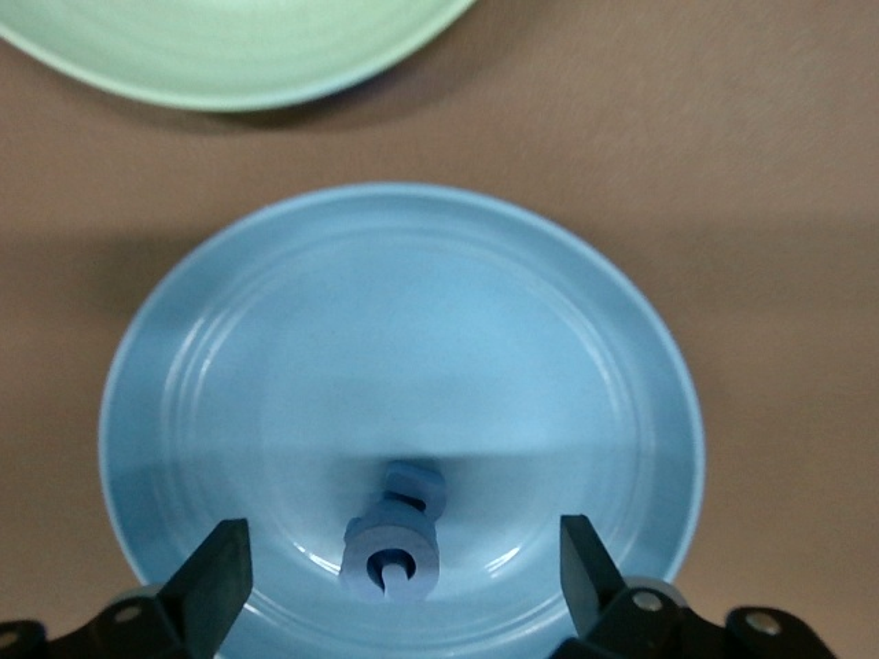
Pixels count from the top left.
Would a move to the left bring the gripper in line with the blue plate at (359,328)?
Answer:
yes
Is moving up or moving down in the wrist cam view what aims the gripper at the blue plate at (359,328)?
Answer:
up
tcp to the blue plate at (359,328) along the approach axis, how far
Roughly is fine.
Answer:
1 inch
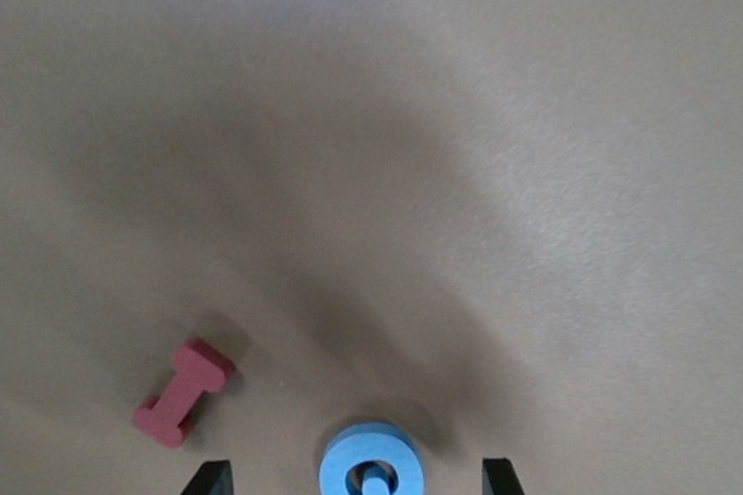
Would a move to the left bring the gripper in line with the pink I-shaped letter?
Answer:
yes
Is moving up or moving down in the wrist cam view what aims the gripper at the pink I-shaped letter?
Answer:
up
